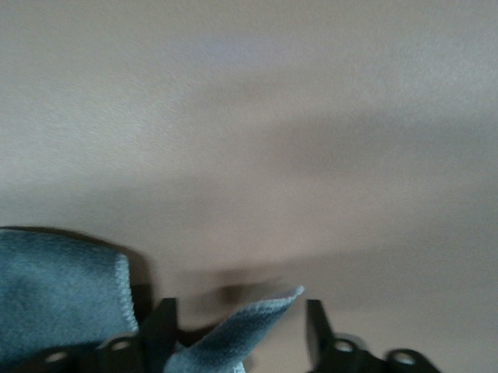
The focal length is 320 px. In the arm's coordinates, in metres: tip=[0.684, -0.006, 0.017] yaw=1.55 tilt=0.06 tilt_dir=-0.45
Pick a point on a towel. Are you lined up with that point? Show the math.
Towel: at (66, 293)
Where the gripper would land: (244, 314)
Error right in the image ≈ -0.094 m
Error up in the image ≈ 0.010 m
Image right, in the arm's axes = (cos(yaw), sin(yaw)) = (cos(1.55), sin(1.55)) = (0.021, 1.000)
Image up, in the arm's axes = (-sin(yaw), cos(yaw)) = (-1.000, 0.021)
Move = error right * image right + error up * image up = -0.094 * (0.021, 1.000) + 0.010 * (-1.000, 0.021) = (-0.012, -0.094) m
Goal = tip + move = (0.684, -0.006) + (-0.012, -0.094) = (0.672, -0.100) m
Distance to move = sqrt((-0.012)^2 + (-0.094)^2) = 0.095 m
Lined up (within 0.02 m)? 0.095 >= 0.02, so no
